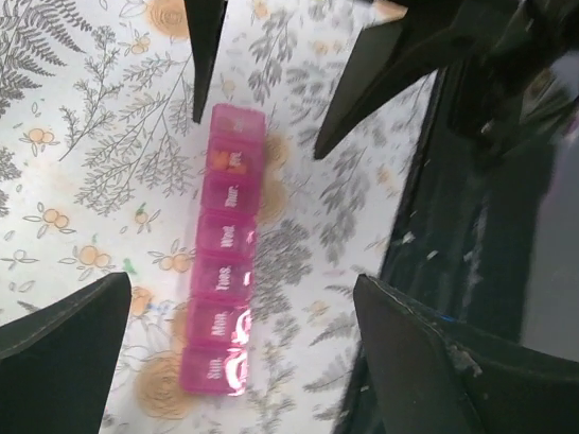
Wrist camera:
How should I move, left or right, to get my gripper in line with the pink organiser strip at pixel (223, 282)?
A. left
B. right
A

How far must the jaws travel forward to reach the level of the pink organiser strip at pixel (223, 282)?
A. 6.4 centimetres
B. 3.3 centimetres
C. 24.3 centimetres
D. 12.5 centimetres
A

